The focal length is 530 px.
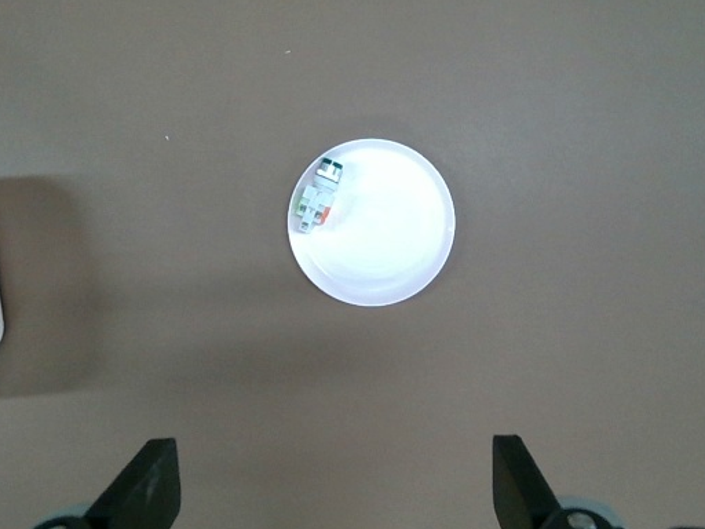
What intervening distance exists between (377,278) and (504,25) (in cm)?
31.3

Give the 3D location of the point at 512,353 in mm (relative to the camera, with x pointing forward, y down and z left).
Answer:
(609, 102, -185)

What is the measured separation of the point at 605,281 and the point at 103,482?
0.640m

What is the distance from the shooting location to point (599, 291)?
594 millimetres

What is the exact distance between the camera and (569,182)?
584 millimetres

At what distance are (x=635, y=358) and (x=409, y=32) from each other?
44.9cm

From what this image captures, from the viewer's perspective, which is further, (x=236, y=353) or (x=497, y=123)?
(x=236, y=353)

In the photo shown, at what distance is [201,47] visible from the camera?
594 millimetres

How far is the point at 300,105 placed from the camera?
59.4 cm

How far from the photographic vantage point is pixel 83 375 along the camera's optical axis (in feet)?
2.118

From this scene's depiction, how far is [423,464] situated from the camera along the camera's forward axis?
0.630m

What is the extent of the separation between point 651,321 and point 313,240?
39.7 cm

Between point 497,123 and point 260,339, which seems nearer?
point 497,123

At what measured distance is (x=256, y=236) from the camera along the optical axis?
614mm

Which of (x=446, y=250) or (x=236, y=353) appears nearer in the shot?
(x=446, y=250)

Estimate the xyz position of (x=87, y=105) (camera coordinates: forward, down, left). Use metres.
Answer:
(0.610, -0.182, 0.302)

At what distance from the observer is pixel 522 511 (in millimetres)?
118

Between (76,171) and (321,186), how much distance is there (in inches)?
11.42

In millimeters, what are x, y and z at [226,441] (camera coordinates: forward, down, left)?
(643, 211, 150)

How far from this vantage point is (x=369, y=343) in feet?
2.031

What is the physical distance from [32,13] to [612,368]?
2.539ft
